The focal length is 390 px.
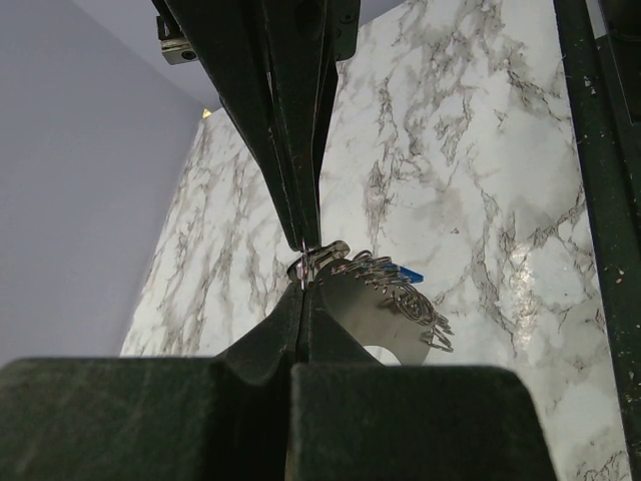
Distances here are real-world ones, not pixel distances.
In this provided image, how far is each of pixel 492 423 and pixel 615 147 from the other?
1.274ft

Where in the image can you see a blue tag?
(409, 273)

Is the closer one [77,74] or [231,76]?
[231,76]

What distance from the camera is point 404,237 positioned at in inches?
16.16

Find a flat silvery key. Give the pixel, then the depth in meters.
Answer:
(374, 319), 0.194 meters

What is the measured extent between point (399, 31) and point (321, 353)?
60.3 cm

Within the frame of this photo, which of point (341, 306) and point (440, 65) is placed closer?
point (341, 306)

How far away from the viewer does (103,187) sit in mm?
723

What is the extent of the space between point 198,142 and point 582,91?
2.365 ft

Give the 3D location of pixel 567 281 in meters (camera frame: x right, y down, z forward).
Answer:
(0.187, 0.027, 0.298)

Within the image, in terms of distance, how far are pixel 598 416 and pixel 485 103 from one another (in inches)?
12.26

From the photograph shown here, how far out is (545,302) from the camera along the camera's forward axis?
30.1 cm

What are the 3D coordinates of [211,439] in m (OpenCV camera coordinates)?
(-0.011, 0.019, 0.038)

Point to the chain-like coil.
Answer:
(386, 289)

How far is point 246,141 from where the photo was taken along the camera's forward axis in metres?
0.12

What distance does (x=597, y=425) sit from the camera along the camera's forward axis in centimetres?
25.2

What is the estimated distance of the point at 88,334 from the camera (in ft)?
2.17

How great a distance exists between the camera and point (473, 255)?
0.35m

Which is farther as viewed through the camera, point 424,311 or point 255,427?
point 424,311

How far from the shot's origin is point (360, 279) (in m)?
0.17
